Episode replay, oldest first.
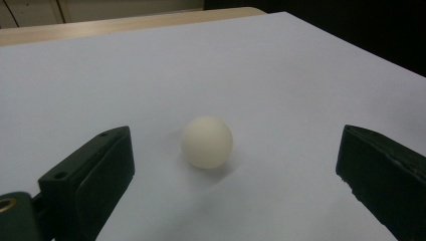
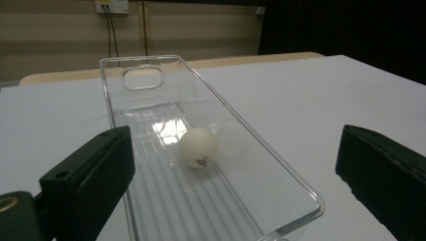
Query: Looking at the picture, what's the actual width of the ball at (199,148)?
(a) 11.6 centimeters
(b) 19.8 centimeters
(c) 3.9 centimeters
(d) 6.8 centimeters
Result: (c)
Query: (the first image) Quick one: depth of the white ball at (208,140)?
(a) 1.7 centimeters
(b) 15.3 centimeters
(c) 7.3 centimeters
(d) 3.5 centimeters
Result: (b)
